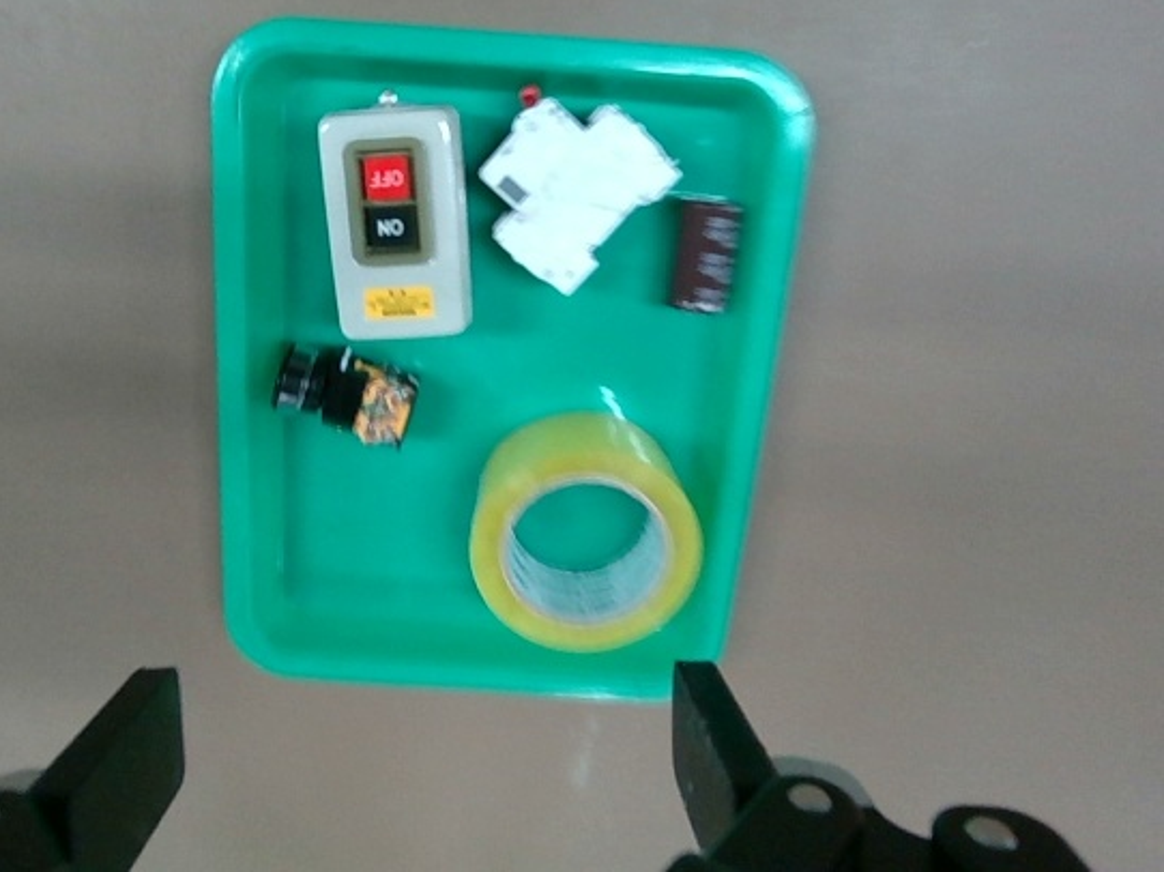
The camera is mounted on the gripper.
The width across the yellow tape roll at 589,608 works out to 10.7 centimeters.
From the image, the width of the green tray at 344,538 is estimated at 26.0 centimeters.
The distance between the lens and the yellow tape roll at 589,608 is 41.7 centimeters.
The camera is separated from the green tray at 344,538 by 44.7 centimeters.
